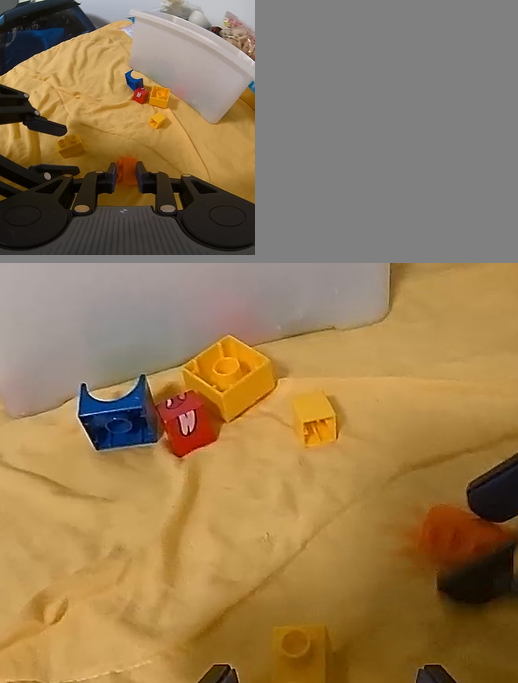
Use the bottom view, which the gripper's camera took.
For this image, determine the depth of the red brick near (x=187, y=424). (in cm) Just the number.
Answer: 27.5
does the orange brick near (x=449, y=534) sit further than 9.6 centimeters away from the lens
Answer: yes
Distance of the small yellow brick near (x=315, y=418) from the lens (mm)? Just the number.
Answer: 263
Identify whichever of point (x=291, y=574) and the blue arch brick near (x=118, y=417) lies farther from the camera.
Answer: blue arch brick near (x=118, y=417)
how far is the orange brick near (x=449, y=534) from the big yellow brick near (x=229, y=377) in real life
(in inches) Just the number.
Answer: 5.4
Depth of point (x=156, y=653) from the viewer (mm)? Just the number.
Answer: 194
